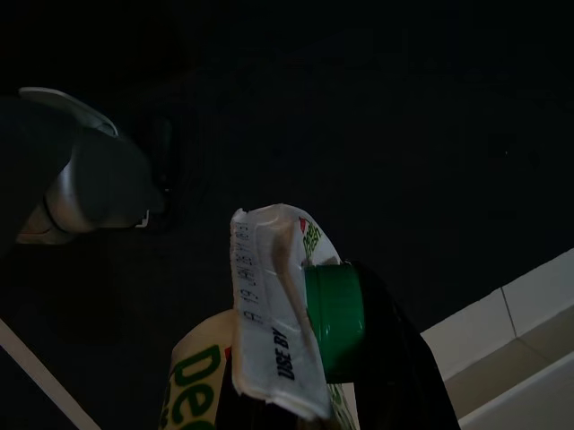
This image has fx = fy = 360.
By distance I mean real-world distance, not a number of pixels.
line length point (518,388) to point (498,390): 3.7cm
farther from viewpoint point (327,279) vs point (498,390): point (498,390)
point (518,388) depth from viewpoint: 68.9cm
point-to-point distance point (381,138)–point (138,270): 47.3cm
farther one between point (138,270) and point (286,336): point (138,270)
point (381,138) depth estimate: 63.0cm
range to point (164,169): 59.4cm
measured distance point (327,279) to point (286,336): 1.7cm
